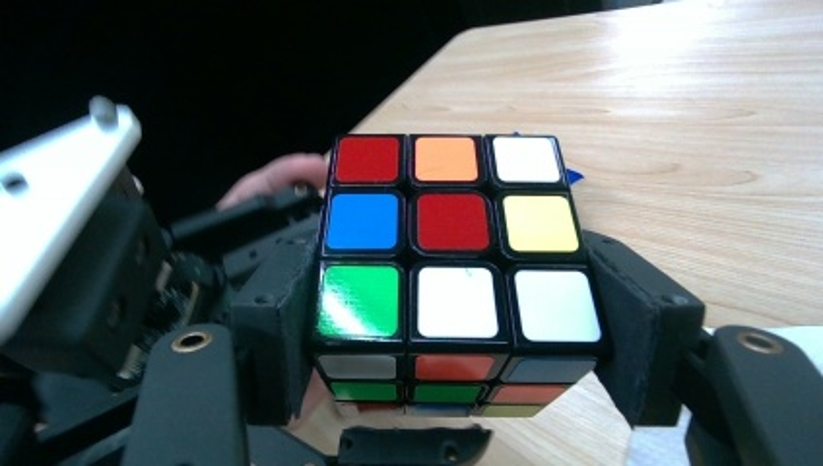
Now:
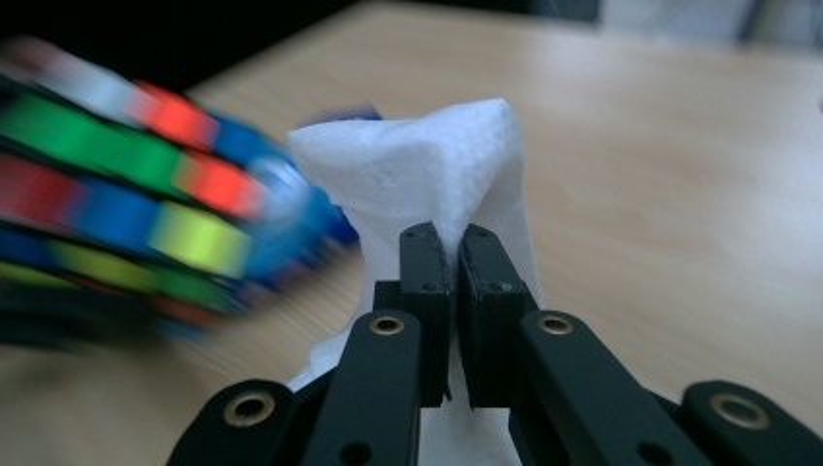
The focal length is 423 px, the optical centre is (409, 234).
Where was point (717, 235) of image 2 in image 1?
out of view
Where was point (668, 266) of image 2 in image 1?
out of view
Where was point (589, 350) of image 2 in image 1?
on the gripper
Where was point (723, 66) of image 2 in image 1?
out of view
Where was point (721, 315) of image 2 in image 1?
out of view
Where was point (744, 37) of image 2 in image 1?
out of view
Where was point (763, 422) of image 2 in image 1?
on the gripper
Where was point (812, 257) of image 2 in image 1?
out of view
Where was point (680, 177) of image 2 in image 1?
out of view
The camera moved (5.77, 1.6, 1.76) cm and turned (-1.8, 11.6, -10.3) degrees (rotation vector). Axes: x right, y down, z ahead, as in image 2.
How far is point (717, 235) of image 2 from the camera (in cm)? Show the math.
Same point in image 1: out of view, so can't triangulate
Depth: about 22.8 cm
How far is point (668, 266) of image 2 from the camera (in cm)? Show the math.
Same point in image 1: out of view, so can't triangulate
Depth: about 21.9 cm
